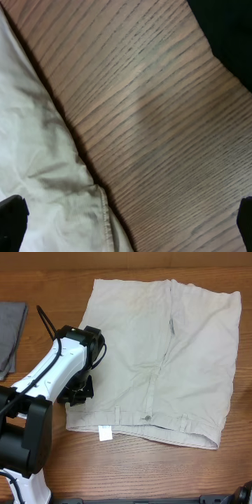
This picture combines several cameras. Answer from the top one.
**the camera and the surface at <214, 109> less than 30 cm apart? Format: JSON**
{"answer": true}

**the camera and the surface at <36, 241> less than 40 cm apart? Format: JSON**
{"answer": true}

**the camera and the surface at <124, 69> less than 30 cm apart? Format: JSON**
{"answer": true}

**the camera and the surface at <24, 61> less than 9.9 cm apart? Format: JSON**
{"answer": false}

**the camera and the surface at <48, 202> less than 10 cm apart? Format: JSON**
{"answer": false}

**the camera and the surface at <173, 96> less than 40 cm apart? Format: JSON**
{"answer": true}

